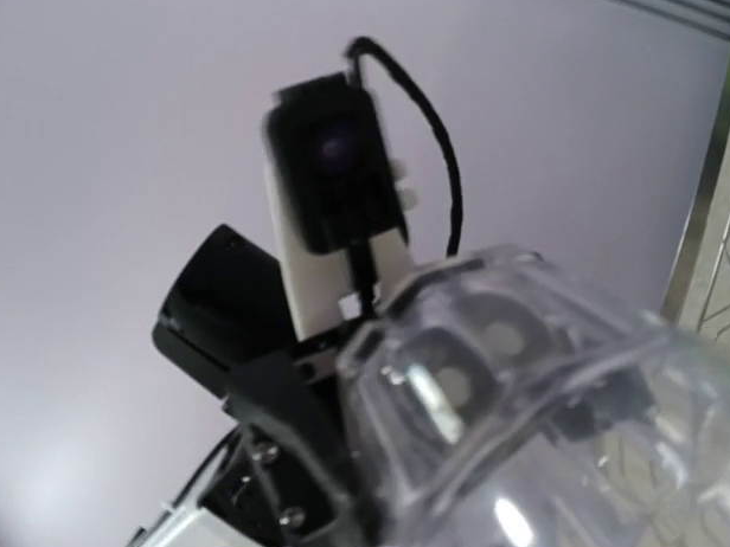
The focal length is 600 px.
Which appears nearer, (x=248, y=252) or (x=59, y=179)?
(x=248, y=252)

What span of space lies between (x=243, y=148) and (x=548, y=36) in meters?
0.366

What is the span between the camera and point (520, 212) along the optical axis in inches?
25.73

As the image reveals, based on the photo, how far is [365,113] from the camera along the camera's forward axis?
7.33 inches

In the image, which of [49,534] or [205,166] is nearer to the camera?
[205,166]

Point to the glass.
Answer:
(544,400)

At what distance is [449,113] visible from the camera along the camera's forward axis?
2.132ft

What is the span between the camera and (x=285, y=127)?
7.02 inches

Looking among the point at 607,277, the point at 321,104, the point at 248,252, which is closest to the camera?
the point at 321,104

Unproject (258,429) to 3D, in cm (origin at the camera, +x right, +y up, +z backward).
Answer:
(-3.0, -4.3, -16.4)

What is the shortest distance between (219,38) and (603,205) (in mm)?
477

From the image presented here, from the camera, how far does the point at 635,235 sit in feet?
2.115

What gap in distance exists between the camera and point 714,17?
603 mm

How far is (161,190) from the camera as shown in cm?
67.8

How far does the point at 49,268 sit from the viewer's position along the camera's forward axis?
69.8cm

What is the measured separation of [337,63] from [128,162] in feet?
0.886

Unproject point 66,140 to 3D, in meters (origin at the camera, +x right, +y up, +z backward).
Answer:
(-0.364, 0.163, -0.684)

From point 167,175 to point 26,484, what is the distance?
0.462 metres
